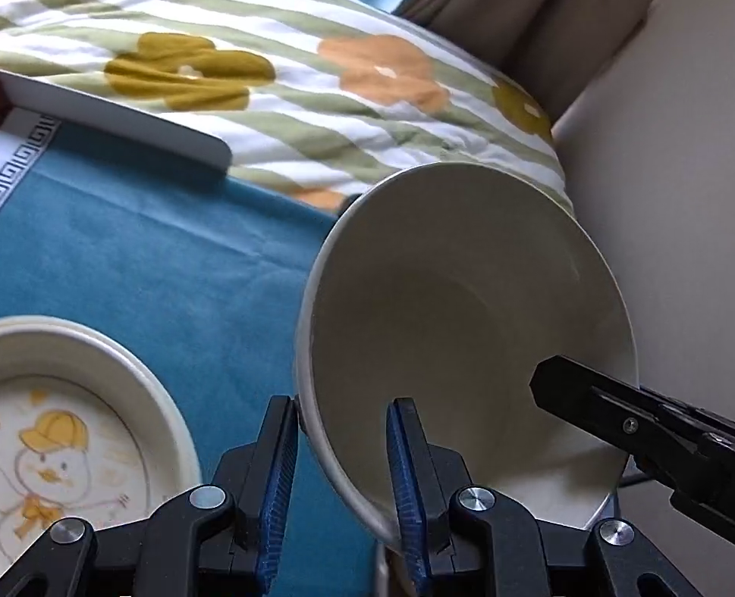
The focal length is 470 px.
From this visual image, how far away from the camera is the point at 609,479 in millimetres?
136

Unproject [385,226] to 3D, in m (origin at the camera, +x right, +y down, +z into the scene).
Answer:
(0.006, -0.022, 0.142)

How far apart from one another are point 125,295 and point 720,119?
105.6 centimetres

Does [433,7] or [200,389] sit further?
[433,7]

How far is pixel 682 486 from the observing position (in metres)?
0.12

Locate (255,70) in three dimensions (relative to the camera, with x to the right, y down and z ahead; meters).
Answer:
(-0.215, -0.450, 0.822)

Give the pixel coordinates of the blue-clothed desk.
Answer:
[161,275]

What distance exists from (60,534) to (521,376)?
6.15 inches

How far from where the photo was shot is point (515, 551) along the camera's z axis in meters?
0.06

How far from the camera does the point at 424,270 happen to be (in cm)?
15.8

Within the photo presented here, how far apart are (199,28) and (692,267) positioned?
110.6cm

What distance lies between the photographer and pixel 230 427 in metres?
0.30

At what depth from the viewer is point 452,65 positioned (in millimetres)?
1110

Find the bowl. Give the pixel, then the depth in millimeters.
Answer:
[465, 353], 167 millimeters

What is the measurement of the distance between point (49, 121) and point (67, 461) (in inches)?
13.07

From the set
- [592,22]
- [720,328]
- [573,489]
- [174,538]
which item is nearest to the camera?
[174,538]

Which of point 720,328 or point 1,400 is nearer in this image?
point 1,400

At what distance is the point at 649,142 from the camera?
0.93 m

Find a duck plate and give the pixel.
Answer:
(39,451)

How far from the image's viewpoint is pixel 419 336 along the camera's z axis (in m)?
0.16
